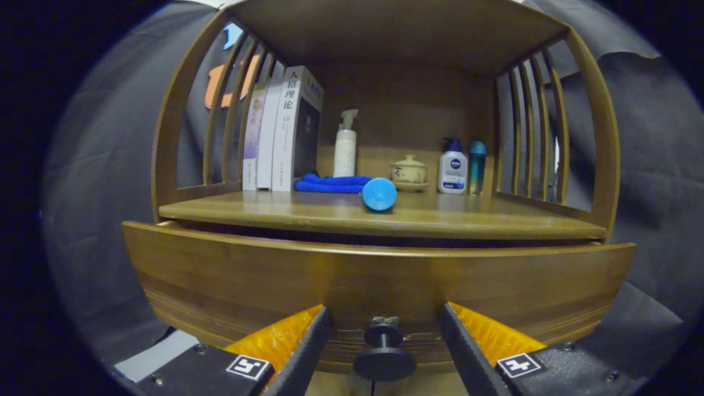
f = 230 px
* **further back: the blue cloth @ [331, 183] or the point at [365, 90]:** the point at [365, 90]
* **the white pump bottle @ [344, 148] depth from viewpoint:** 47.0 centimeters
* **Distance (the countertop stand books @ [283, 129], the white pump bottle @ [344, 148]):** 14.5 centimeters
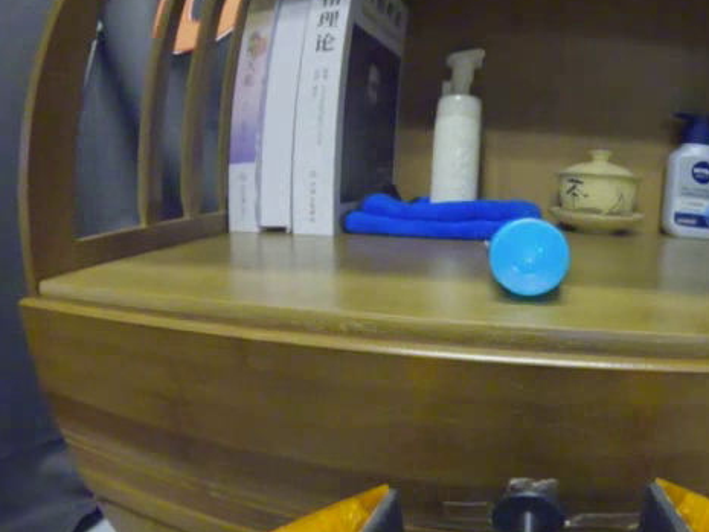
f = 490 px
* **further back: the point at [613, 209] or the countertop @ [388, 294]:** the point at [613, 209]
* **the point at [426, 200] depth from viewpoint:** 47.6 centimeters
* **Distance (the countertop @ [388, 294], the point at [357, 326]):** 3.2 centimeters
